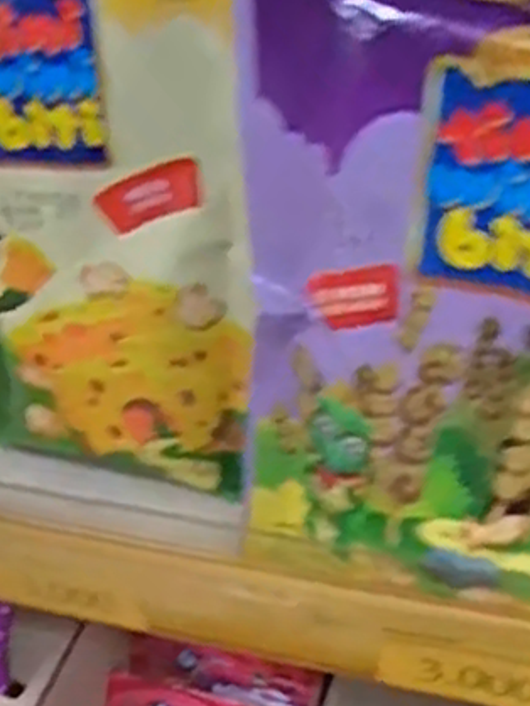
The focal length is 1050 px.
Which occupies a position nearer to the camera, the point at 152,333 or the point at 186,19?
the point at 186,19

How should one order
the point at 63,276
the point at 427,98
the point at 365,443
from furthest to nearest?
the point at 63,276 → the point at 365,443 → the point at 427,98

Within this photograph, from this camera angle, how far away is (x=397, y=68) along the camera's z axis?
0.219 meters

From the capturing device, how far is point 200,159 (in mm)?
271

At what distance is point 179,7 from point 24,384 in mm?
113

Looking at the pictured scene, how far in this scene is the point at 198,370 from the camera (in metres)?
0.294

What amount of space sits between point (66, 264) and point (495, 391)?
0.120m

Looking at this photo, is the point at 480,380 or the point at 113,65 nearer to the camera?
the point at 480,380

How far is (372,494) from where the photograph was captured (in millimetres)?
251

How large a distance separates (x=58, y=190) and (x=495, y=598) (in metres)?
0.152

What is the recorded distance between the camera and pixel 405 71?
0.717ft

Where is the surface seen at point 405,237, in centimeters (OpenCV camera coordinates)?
(3.0, -2.4, 23.0)

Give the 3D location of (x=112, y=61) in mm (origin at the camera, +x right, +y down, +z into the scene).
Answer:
(-38, -71, 265)

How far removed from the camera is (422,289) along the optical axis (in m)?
0.233

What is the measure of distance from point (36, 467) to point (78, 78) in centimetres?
12.1

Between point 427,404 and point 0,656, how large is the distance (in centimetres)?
24.1

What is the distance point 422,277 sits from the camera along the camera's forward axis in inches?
9.11

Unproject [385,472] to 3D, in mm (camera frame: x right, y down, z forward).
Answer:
(28, 28, 246)

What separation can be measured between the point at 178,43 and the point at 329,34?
52 millimetres

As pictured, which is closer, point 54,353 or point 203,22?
point 203,22

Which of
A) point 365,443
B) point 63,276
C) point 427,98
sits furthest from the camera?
point 63,276

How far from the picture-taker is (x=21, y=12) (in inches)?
10.48

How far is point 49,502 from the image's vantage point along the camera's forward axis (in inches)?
11.23
